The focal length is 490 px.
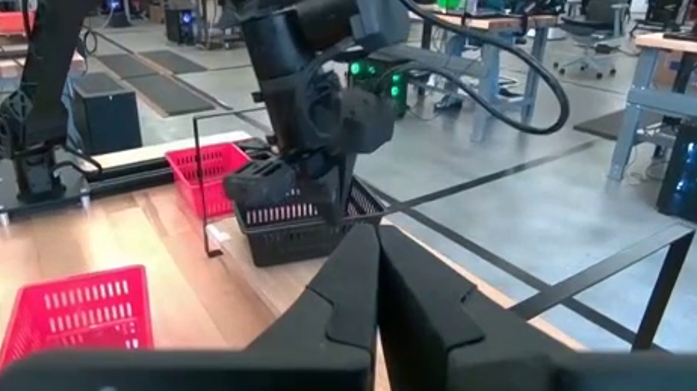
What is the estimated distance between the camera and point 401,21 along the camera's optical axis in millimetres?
370

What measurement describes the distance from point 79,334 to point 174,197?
302mm

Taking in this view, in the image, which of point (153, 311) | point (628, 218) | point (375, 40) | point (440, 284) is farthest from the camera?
point (628, 218)

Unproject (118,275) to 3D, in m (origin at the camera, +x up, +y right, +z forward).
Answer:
(-0.079, -0.227, 0.465)

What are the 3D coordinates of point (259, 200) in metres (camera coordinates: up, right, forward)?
(-0.003, -0.074, 0.398)

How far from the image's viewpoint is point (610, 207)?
2.537 meters

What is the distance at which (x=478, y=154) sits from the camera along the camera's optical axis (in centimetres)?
308.4

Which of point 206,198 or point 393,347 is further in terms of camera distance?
point 206,198

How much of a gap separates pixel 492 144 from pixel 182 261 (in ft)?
9.665

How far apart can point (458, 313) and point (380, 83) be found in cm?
352.6

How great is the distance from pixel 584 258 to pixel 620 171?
108.2cm

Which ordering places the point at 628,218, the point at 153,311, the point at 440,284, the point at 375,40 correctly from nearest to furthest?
the point at 440,284 < the point at 375,40 < the point at 153,311 < the point at 628,218

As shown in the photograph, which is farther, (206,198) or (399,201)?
(399,201)

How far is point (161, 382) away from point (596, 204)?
2.818 metres

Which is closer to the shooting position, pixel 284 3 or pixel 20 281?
pixel 284 3

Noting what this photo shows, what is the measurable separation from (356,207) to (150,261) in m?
0.257

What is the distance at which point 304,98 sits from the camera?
0.390 m

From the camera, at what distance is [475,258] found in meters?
2.039

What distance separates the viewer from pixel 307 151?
16.24 inches

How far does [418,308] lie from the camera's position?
0.232ft

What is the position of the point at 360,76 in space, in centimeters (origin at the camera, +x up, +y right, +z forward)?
(89.1, 8.4, 356.8)

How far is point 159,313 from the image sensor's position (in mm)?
494

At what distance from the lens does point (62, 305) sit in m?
0.448
